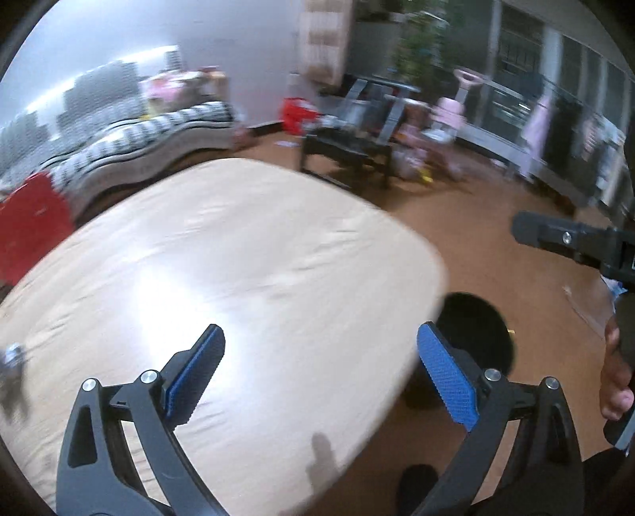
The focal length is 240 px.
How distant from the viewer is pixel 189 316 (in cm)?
21.0

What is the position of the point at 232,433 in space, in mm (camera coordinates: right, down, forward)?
(-65, 133, 140)

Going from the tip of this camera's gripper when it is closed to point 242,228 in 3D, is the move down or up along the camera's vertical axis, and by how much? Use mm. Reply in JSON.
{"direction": "up", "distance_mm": 71}

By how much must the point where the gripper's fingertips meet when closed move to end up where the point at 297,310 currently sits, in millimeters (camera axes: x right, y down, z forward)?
(-19, 16, 97)

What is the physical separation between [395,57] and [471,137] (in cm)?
155.4

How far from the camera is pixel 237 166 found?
0.459 m

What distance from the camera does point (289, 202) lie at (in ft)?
1.194

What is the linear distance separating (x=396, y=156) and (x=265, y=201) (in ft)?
4.226

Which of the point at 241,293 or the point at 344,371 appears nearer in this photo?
the point at 344,371

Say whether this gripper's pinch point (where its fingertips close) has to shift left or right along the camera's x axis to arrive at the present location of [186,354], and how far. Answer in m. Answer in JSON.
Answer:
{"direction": "left", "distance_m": 0.052}

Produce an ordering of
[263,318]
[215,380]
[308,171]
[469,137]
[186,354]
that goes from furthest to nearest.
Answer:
[469,137]
[308,171]
[263,318]
[215,380]
[186,354]

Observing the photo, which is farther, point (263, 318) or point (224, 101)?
point (224, 101)

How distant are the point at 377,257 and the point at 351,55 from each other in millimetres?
2498

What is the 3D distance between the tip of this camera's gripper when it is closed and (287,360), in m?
0.083

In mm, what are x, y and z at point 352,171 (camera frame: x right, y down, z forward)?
(158, -396, 1083)

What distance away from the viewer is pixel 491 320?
1.538 ft

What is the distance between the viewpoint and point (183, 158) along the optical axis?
0.875m

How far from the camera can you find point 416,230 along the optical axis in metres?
1.090

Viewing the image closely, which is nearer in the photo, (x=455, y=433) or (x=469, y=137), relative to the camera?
(x=455, y=433)

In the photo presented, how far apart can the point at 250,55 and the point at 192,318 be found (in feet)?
6.981

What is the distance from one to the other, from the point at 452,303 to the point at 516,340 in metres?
0.515

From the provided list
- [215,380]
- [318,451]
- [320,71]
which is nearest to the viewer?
[318,451]

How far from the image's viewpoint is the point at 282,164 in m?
1.540

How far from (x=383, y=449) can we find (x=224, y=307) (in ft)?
1.789

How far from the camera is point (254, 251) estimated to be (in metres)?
0.282

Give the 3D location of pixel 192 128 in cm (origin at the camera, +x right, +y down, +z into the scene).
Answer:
(-53.2, -54.2, 83.1)

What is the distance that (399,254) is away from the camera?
0.964 feet
